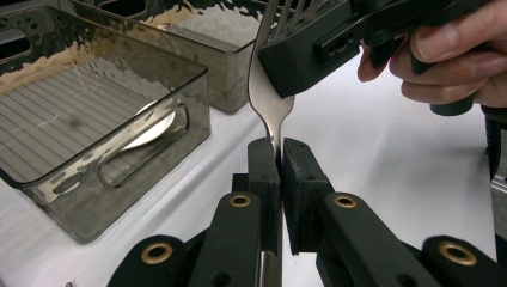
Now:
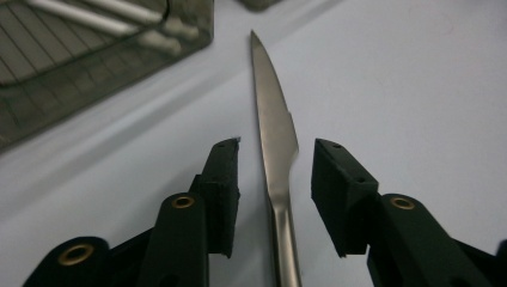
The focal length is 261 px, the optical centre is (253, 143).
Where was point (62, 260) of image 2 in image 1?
on the gripper
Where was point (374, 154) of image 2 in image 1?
out of view
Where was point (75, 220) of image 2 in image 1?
out of view
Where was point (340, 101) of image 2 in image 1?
out of view
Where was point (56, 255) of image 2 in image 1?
on the gripper
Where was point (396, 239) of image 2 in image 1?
on the gripper
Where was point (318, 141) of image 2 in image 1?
on the gripper
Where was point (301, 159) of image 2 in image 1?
out of view
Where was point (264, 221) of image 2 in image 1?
out of view
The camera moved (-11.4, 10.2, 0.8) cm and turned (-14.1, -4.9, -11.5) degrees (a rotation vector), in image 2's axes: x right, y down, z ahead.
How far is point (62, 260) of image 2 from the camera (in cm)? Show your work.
Match in image 1: it moves with the camera, so can't triangulate
Depth by eye ≈ 5.3 cm
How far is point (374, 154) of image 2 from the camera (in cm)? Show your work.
Match in image 1: out of view, so can't triangulate
Depth by eye ≈ 15.1 cm
